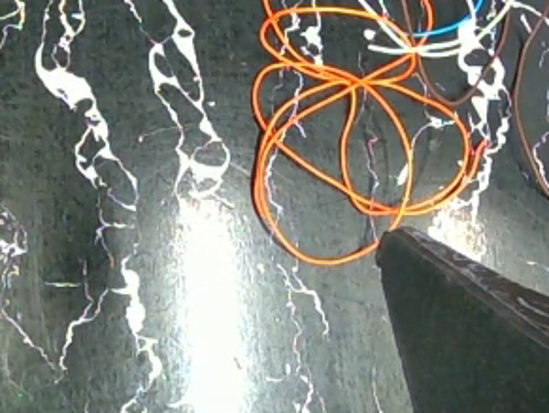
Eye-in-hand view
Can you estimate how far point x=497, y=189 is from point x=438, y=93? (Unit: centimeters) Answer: It comes to 5.9 centimeters.
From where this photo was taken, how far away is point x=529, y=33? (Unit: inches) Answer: It's about 16.2 inches away.
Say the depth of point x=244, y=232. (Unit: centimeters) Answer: About 36.4 centimeters.
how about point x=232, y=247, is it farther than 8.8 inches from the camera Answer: yes
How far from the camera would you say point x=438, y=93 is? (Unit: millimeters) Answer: About 395 millimeters from the camera.
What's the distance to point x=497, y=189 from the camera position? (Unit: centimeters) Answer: Estimated at 40.3 centimeters.
